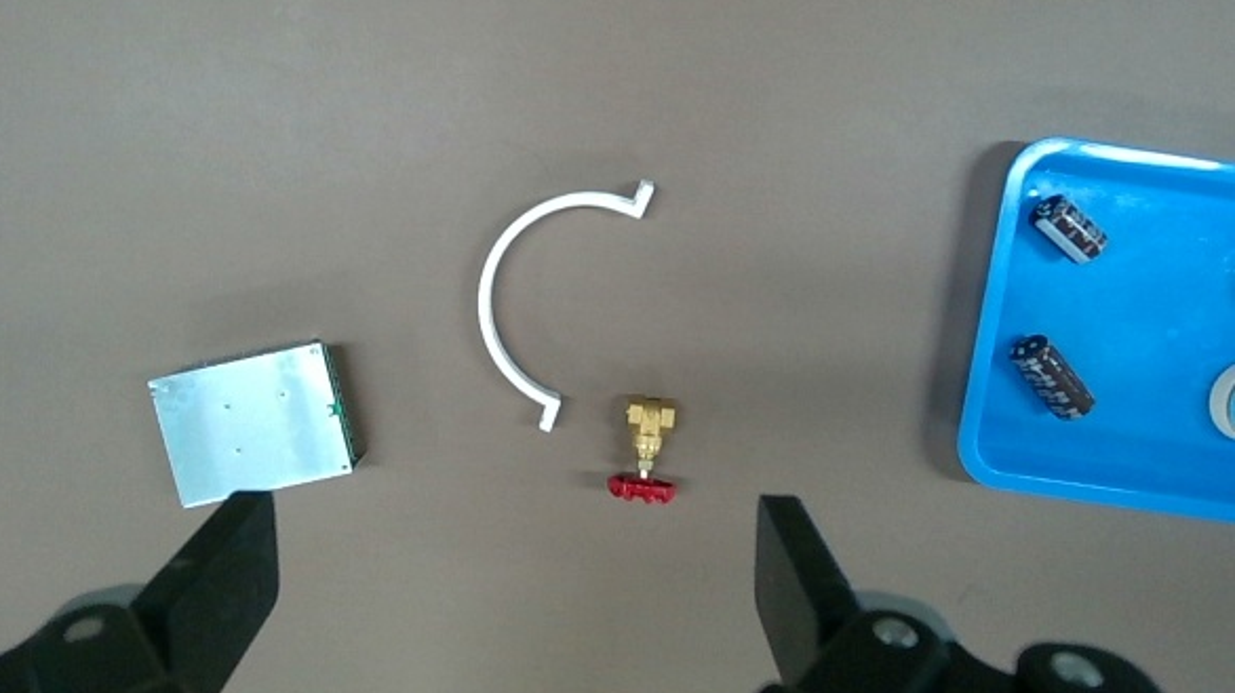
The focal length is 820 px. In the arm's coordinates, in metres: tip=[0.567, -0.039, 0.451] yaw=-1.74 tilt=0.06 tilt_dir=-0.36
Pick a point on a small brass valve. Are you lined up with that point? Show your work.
Small brass valve: pixel (645, 445)
Going straight down, the gripper lands at: (549, 292)
Error right in the picture: about 0.069 m
Error up in the picture: about -0.112 m
Picture right, in the arm's axes = (cos(yaw), sin(yaw)) = (cos(-1.74), sin(-1.74)) = (-0.168, -0.986)
Picture up, in the arm's axes = (-sin(yaw), cos(yaw)) = (0.986, -0.168)
Move = error right * picture right + error up * picture up = 0.069 * (-0.168, -0.986) + (-0.112) * (0.986, -0.168) = (-0.122, -0.049) m
New position = tip + move = (0.567, -0.039) + (-0.122, -0.049) = (0.445, -0.088) m
Distance to move = sqrt((-0.122)^2 + (-0.049)^2) = 0.131 m
Lined up (within 0.02 m)? 0.131 >= 0.02, so no
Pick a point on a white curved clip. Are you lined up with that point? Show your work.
White curved clip: pixel (487, 302)
Going straight down, the gripper lands at: (549, 292)
Error right in the picture: about -0.045 m
Error up in the picture: about -0.005 m
Picture right, in the arm's axes = (cos(yaw), sin(yaw)) = (cos(-1.74), sin(-1.74)) = (-0.168, -0.986)
Picture up, in the arm's axes = (-sin(yaw), cos(yaw)) = (0.986, -0.168)
Move = error right * picture right + error up * picture up = -0.045 * (-0.168, -0.986) + (-0.005) * (0.986, -0.168) = (0.003, 0.045) m
New position = tip + move = (0.567, -0.039) + (0.003, 0.045) = (0.570, 0.006) m
Distance to move = sqrt(0.003^2 + 0.045^2) = 0.045 m
Lined up (within 0.02 m)? 0.045 >= 0.02, so no
